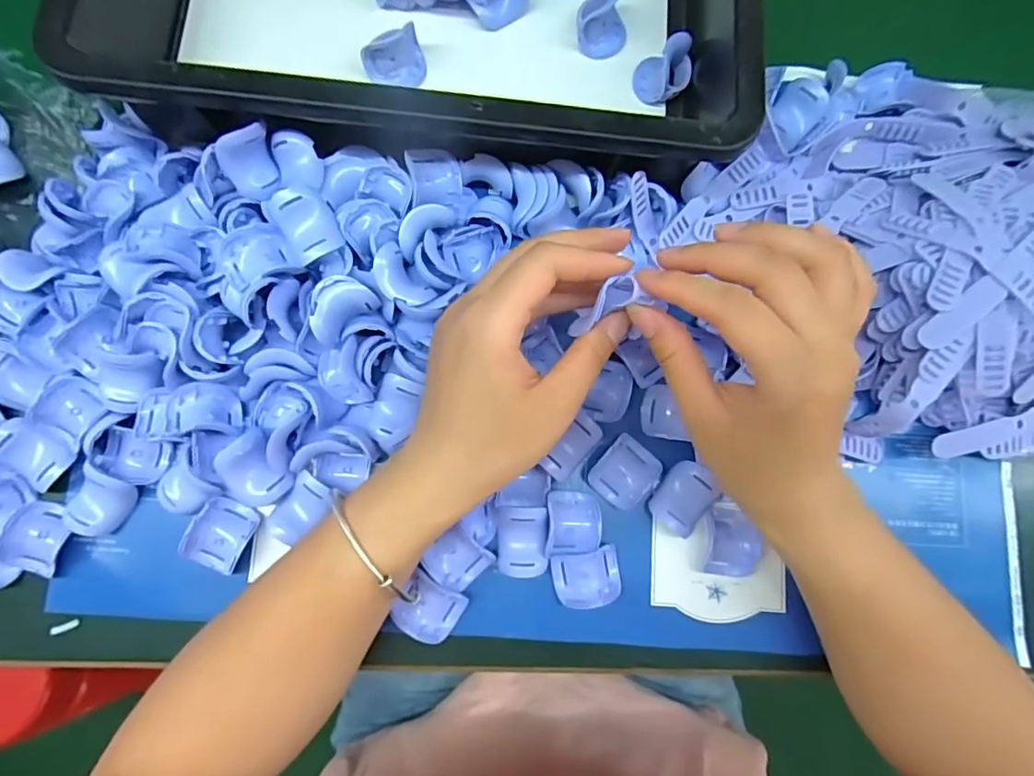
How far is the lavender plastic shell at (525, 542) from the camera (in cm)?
30.4
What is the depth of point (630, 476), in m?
0.315
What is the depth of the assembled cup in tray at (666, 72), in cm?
34.0
